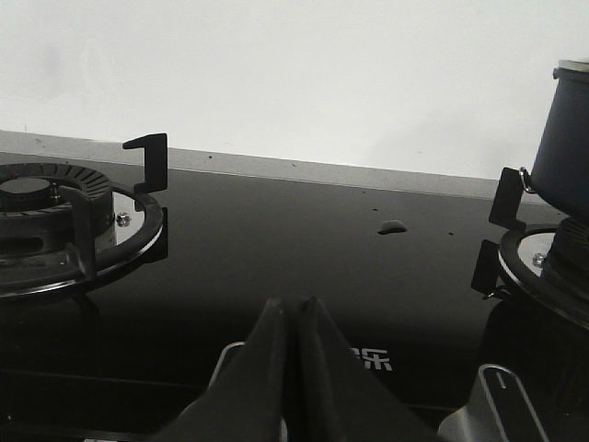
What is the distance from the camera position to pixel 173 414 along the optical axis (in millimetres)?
194

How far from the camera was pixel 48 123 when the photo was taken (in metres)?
0.552

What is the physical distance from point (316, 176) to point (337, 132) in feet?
0.242

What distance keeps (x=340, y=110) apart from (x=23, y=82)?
0.371 meters

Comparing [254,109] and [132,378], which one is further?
[254,109]

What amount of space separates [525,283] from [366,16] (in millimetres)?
336

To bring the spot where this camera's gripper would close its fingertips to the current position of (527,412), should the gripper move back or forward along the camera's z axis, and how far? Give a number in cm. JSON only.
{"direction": "forward", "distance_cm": 4.8}

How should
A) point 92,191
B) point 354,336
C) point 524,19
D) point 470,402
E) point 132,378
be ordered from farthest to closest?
point 524,19 → point 92,191 → point 354,336 → point 132,378 → point 470,402

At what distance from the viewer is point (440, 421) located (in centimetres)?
20.4

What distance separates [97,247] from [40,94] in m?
0.325

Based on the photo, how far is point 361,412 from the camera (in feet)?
0.221

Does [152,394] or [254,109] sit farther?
[254,109]

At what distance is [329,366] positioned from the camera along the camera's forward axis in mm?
81

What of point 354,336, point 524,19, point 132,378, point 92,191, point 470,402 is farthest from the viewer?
point 524,19

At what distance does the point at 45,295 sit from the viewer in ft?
0.869

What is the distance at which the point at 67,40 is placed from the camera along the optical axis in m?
0.514

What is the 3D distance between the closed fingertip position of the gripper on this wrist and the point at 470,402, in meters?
0.109

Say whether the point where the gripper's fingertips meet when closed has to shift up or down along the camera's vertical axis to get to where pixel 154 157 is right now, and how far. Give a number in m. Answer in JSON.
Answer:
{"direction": "up", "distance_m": 0.071}

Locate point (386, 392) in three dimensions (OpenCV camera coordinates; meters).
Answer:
(0.015, 0.031, 0.074)

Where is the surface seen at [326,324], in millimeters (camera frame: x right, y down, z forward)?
(7, 26, 97)

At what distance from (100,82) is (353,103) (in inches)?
11.71

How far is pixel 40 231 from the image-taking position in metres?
0.284

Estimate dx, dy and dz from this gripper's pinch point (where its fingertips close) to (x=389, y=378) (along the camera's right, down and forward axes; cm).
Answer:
(4.7, 5.4, 11.0)

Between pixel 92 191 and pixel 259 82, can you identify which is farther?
pixel 259 82

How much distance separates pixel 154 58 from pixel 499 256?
1.364 feet

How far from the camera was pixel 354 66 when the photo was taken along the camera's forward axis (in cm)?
52.6

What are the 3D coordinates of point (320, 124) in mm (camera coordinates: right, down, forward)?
(31, -95, 553)
